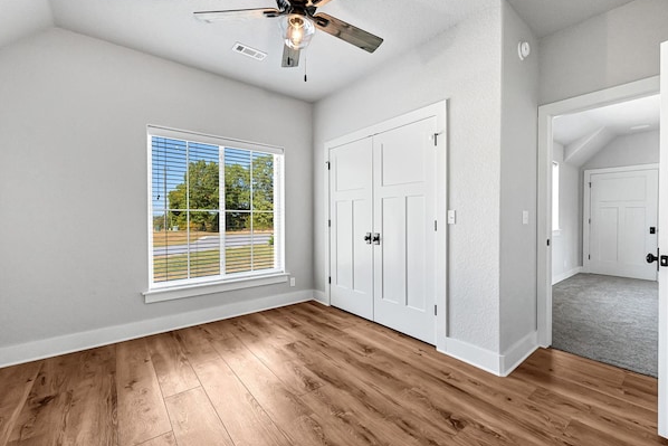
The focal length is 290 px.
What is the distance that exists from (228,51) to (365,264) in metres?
2.64

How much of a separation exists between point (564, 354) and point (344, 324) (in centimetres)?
199

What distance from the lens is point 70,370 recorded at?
88.8 inches

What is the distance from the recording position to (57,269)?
2.51 metres

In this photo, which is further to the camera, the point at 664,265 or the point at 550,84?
the point at 550,84

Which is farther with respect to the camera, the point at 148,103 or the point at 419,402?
the point at 148,103

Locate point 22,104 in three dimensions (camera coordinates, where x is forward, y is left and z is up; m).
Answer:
(2.36, 2.54, 0.97)

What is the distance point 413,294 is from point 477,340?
679 mm

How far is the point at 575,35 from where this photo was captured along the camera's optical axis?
2.46 metres

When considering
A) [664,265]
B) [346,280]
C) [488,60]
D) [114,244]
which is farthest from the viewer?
[346,280]

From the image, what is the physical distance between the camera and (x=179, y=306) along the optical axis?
313cm

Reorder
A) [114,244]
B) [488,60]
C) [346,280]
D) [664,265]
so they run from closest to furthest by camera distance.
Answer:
[664,265] → [488,60] → [114,244] → [346,280]

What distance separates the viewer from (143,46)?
277cm

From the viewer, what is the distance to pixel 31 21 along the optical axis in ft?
7.33

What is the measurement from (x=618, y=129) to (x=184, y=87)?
7009mm

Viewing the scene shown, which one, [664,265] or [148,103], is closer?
[664,265]

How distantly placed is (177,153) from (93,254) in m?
1.25

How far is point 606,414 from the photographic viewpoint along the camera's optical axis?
5.81ft

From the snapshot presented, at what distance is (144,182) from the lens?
2.91 metres

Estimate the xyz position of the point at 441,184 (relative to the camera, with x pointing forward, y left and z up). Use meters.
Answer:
(2.58, -0.94, 0.33)

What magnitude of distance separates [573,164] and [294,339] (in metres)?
6.51

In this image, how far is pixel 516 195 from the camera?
2.42 meters

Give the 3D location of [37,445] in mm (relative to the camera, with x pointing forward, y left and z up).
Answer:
(1519, 1548, -1159)
